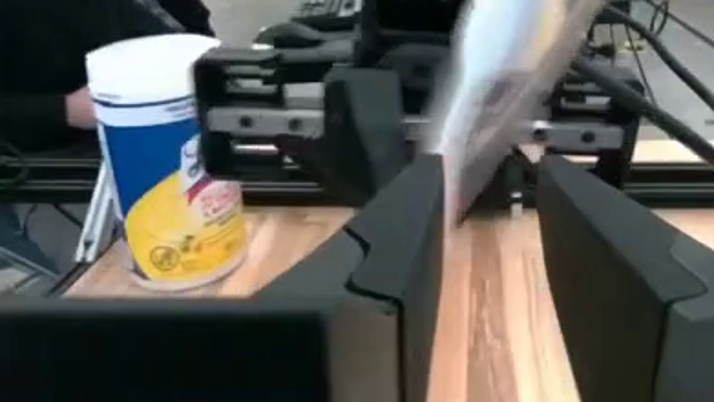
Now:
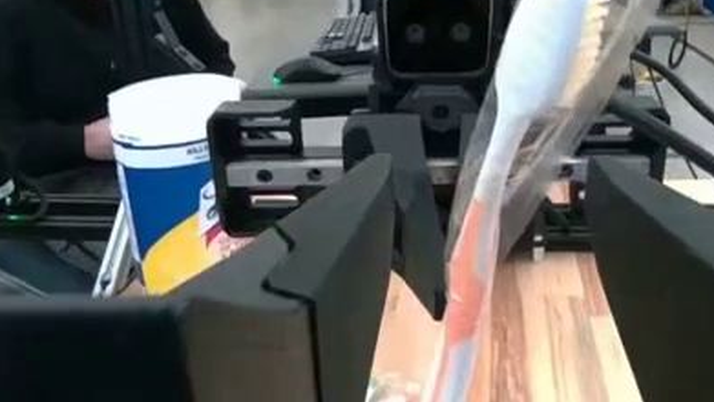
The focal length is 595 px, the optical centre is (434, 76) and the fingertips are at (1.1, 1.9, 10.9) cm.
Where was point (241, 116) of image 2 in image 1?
[224, 62]
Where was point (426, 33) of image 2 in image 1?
out of view
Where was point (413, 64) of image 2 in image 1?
[398, 22]
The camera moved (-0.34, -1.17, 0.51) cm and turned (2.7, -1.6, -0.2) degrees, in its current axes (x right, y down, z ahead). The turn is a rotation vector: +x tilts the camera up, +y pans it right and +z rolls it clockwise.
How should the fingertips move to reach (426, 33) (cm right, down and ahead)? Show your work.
Same point in image 1: out of view, so can't triangulate
Estimated depth ~ 24.5 cm
Right of the camera = (x - centre x) * depth / focal length = (426 - 434) * 24.5 / 595 = -0.3 cm
Down from the camera = (y - centre y) * depth / focal length = (33 - 76) * 24.5 / 595 = -1.8 cm
Offset = (right, down, depth) - fingertips = (-0.3, -1.8, 24.5) - (1.1, 1.9, 10.9) = (-1.4, -3.7, 13.6) cm
If I closed now, would that point be between the fingertips? no
